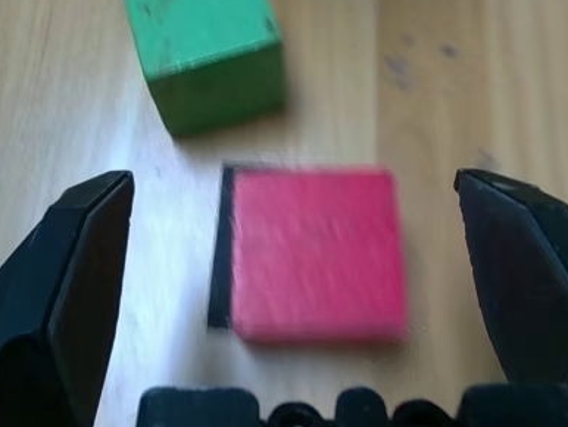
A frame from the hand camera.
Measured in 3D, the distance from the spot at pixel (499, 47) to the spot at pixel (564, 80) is 1 inch.
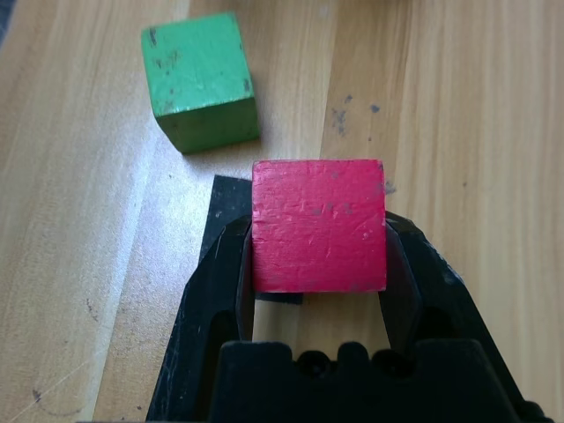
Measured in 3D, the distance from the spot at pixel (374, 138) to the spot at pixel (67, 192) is 6 inches.
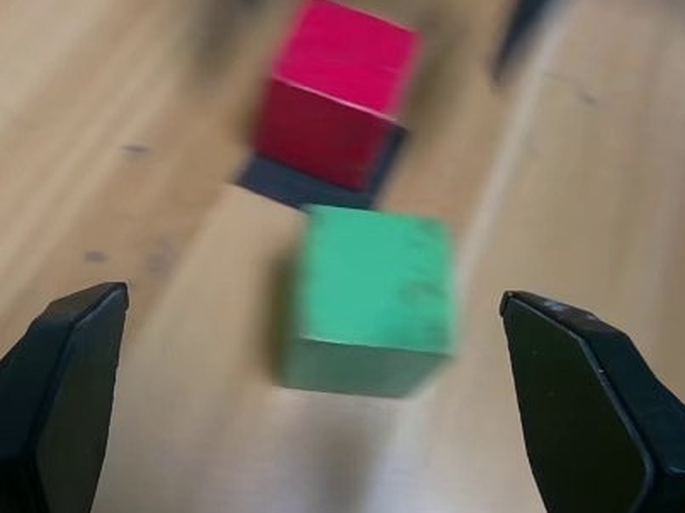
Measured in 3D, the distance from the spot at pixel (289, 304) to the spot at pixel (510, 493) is 3 inches.
